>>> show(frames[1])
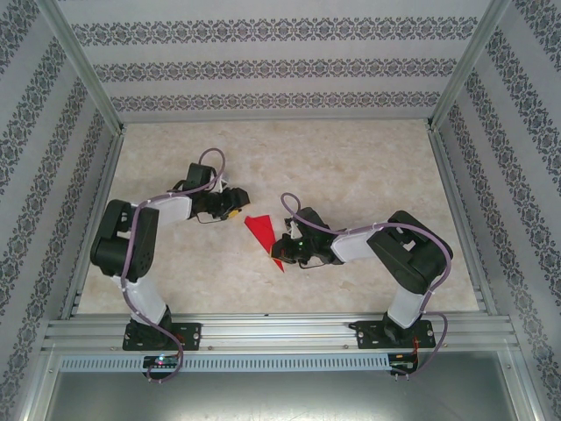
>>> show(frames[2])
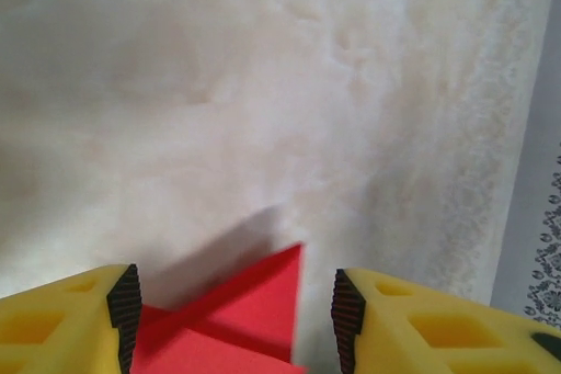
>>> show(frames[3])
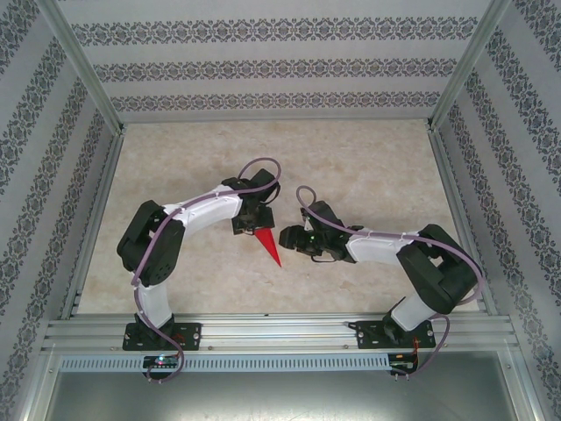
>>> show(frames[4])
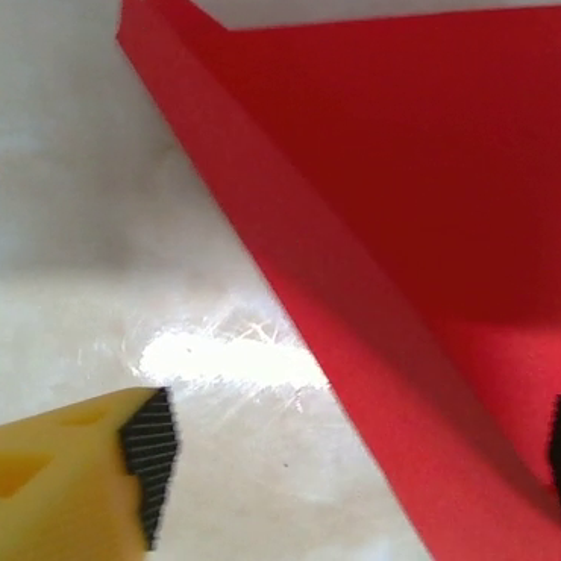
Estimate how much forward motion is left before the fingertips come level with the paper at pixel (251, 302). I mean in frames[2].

3.5 cm

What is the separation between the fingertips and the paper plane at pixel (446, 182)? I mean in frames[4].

4.6 cm

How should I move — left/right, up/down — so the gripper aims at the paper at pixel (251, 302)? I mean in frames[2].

0.5 cm to the right, 4.3 cm down

